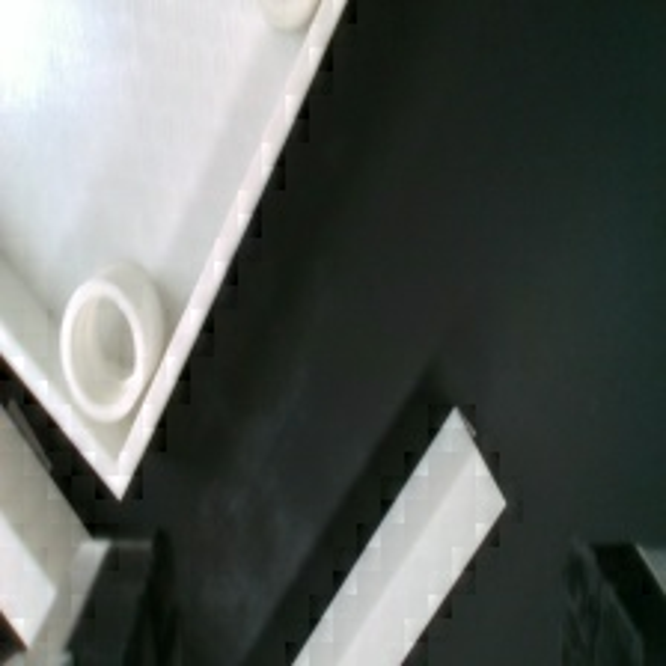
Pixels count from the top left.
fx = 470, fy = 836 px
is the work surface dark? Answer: yes, it's dark
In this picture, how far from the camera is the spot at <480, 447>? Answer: Roughly 231 millimeters
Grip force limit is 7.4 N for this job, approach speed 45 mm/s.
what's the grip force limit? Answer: 7.4 N
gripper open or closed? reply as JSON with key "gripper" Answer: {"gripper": "open"}
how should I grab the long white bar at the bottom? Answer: Line the jaws up across its long sides and close gently so it doesn't twist.
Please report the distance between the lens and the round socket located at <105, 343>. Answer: Roughly 208 millimeters
